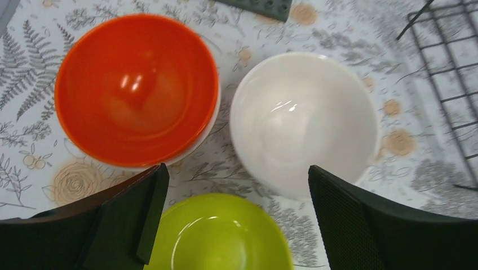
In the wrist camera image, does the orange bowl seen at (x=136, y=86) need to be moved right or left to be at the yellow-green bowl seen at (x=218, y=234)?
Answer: Right.
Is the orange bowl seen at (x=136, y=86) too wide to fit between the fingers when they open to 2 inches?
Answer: Yes.
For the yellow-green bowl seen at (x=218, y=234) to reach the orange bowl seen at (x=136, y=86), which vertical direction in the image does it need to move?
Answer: Up.
